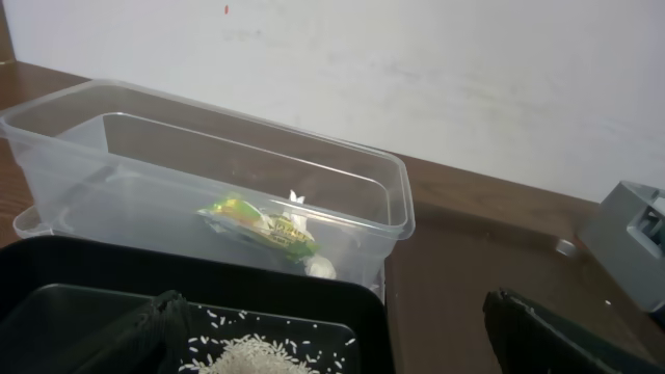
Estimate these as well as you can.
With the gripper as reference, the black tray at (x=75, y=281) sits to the left.
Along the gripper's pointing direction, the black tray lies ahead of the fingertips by 12.6 cm.
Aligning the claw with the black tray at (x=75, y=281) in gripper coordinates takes 19.8 cm to the left and 10.4 cm down.
